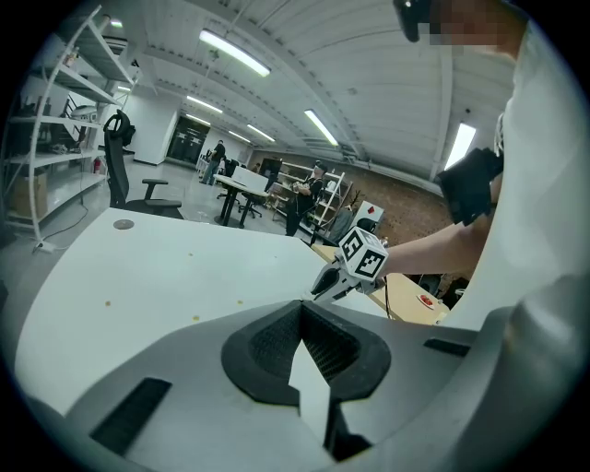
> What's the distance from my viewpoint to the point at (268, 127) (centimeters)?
435.0 cm
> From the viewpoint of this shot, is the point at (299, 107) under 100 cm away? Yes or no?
No
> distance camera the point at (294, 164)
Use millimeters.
4743 mm
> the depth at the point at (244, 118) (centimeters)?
403.5 cm
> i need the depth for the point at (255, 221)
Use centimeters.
308.4 cm
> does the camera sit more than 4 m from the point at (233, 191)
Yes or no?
No
